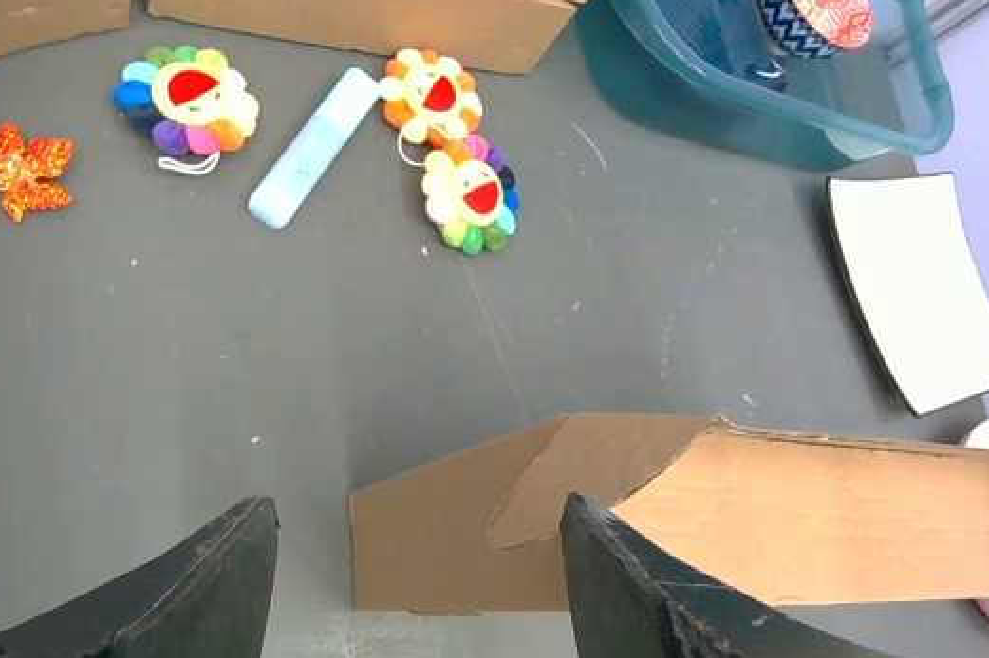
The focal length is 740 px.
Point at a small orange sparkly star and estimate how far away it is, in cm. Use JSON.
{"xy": [16, 167], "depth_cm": 34.7}
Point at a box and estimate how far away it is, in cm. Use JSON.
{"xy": [796, 518], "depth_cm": 26.6}
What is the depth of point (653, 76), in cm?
52.3
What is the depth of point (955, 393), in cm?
64.5
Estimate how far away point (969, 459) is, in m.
0.322
